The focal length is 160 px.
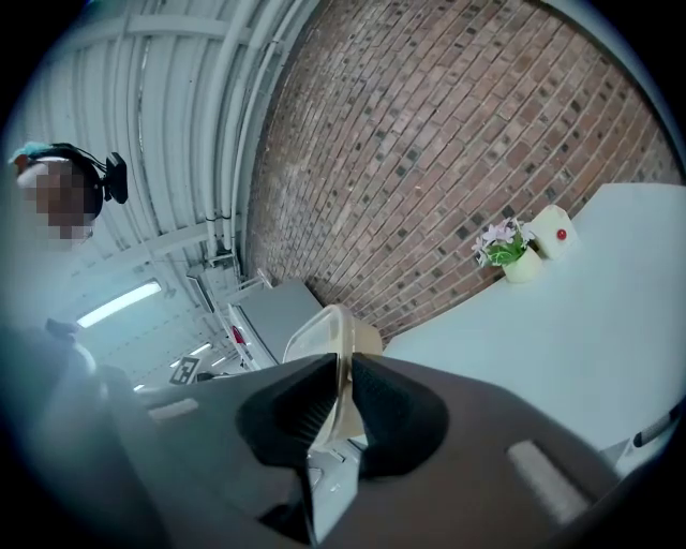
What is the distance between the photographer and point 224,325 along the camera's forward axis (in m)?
1.168

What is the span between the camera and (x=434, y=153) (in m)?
0.460

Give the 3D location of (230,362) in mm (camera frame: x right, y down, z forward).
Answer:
(-2992, 2353, 3484)

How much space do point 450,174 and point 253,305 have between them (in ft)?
3.785

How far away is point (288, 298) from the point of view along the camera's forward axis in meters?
1.045

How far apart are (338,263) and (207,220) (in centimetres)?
133.1

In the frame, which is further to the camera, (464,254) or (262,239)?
(262,239)

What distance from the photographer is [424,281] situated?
0.675 m

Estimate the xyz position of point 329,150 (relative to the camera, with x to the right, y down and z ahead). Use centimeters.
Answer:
(-7.4, -62.6, 70.8)

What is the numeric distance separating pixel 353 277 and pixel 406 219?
0.443 m

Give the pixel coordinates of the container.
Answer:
(327, 327)

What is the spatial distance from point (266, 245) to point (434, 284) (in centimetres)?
146.6

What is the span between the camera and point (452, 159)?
0.433 m

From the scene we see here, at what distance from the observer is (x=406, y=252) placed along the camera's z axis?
68.2 centimetres

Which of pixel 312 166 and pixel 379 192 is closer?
pixel 379 192

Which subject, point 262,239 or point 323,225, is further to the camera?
point 262,239

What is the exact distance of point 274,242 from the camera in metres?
1.369

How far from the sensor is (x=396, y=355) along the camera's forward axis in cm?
67.7
